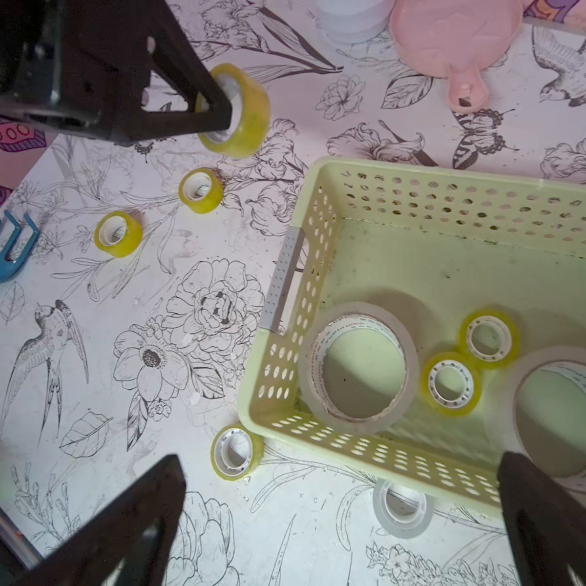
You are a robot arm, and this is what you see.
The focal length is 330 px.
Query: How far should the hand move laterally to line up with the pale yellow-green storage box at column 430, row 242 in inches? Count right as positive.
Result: +3.4
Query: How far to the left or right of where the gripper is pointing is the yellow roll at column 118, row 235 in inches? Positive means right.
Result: -10.8
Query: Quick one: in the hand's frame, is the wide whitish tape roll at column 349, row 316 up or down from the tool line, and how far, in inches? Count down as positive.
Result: +2.2
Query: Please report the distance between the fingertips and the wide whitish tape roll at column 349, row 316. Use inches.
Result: 7.2
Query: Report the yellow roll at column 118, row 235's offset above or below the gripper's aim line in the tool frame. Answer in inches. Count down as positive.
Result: +1.5
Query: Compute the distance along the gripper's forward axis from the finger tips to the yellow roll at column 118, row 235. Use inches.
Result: 12.6
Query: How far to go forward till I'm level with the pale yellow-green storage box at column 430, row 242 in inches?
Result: 9.9
